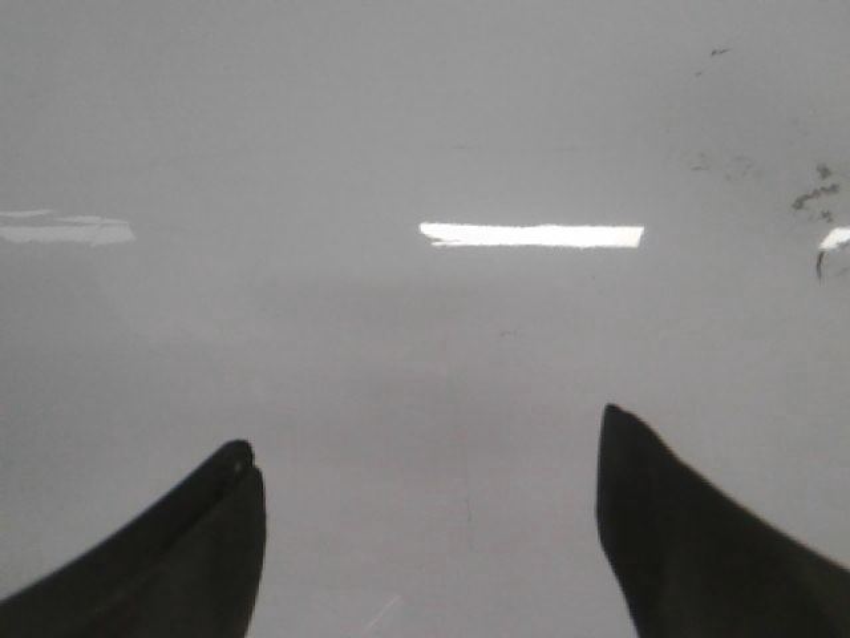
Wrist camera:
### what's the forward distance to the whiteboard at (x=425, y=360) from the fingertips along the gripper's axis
roughly 222 mm

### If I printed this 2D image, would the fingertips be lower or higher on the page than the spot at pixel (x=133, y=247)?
lower

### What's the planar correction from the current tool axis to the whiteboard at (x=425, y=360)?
2 mm to the left, then 82 mm down

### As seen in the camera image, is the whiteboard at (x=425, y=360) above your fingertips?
yes

